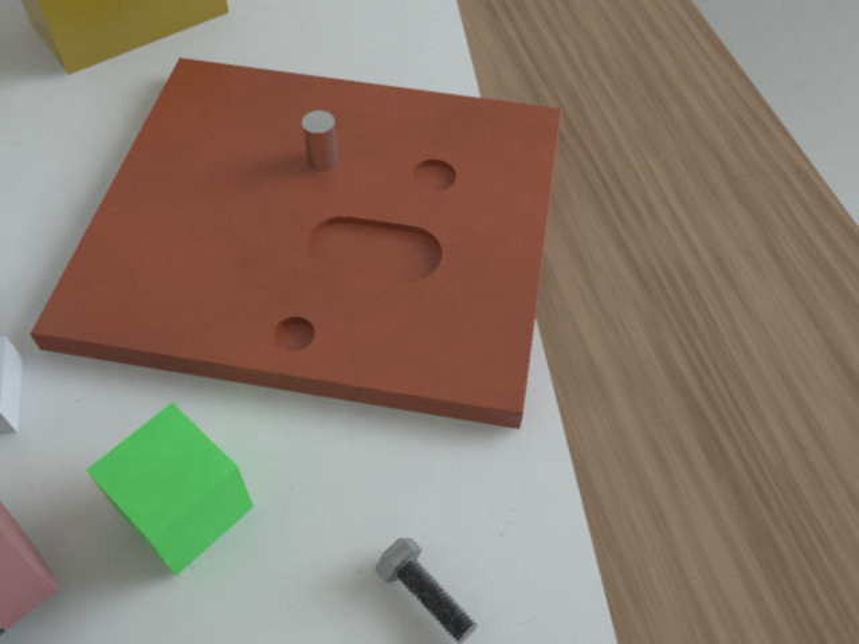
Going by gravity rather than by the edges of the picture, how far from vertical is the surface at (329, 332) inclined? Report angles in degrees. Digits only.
90
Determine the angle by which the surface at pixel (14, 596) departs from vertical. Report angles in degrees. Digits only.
12
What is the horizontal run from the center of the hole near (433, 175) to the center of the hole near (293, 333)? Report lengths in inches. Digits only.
4
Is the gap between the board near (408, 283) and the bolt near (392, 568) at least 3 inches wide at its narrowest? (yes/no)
No.
